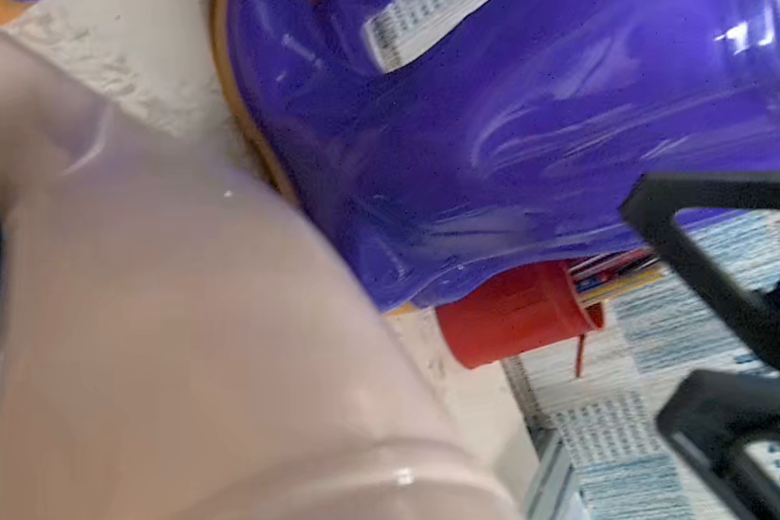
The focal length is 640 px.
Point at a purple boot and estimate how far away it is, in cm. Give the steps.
Location: (465, 165)
Edges: (267, 151), (777, 1)
Size in pixels = sqrt((777 - 267)^2 + (151 - 1)^2) = 532 px
Real size: about 26.8 cm
Distance from the camera = focal length * real size / size in pixels = 640 * 26.8 / 532 = 32.2 cm
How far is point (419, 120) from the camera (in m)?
0.35
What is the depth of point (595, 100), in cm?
30.2
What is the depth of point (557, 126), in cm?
31.2
